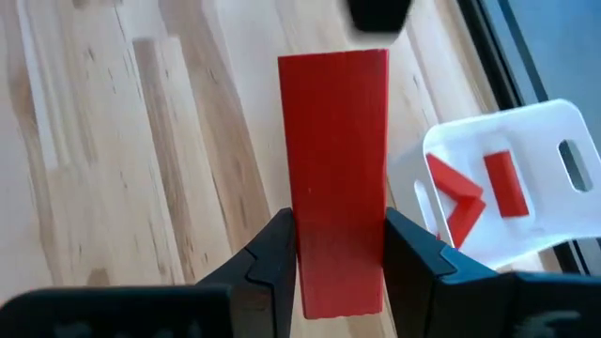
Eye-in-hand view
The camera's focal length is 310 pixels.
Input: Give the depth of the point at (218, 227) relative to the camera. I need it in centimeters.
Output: Around 28 centimeters.
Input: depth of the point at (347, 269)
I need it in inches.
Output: I'd say 4 inches.
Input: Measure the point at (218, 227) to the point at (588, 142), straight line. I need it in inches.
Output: They're about 15 inches apart.
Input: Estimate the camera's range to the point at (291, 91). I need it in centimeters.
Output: I'd estimate 8 centimeters.
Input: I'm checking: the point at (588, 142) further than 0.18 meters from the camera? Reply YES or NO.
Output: YES
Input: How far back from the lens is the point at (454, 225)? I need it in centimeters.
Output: I'd estimate 32 centimeters.
